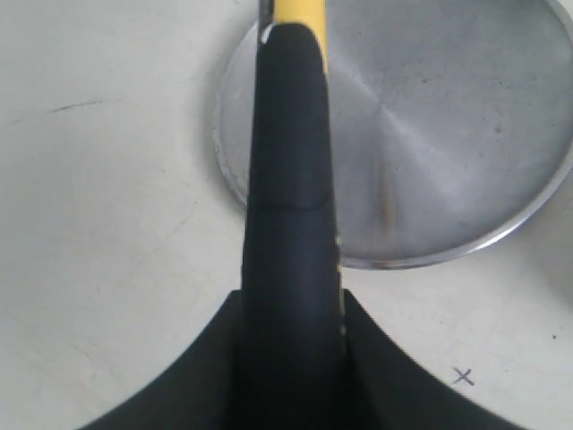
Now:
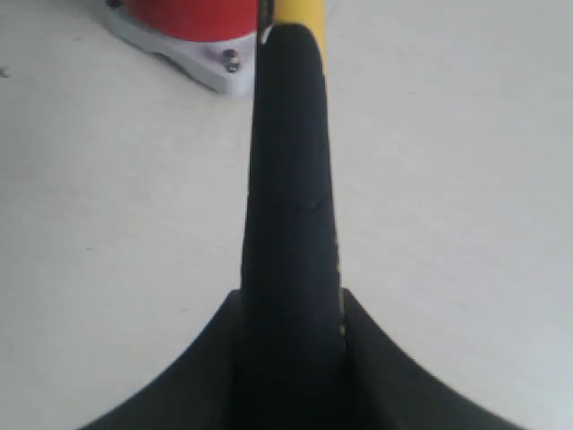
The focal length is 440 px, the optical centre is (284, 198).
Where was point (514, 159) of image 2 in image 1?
out of view
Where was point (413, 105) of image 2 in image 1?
out of view
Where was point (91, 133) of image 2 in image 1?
out of view
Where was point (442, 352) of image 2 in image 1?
out of view
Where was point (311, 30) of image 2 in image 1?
moved
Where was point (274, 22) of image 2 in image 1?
moved
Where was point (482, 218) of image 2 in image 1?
out of view
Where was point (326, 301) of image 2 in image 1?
on the gripper
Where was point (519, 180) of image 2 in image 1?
out of view
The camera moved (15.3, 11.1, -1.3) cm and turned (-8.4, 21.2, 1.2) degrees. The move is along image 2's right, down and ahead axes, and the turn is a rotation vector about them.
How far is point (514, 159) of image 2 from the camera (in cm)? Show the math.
Match in image 1: out of view, so can't triangulate
Depth by eye ~ 23.8 cm
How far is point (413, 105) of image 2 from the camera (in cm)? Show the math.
Match in image 1: out of view, so can't triangulate
Depth by eye ~ 24.1 cm
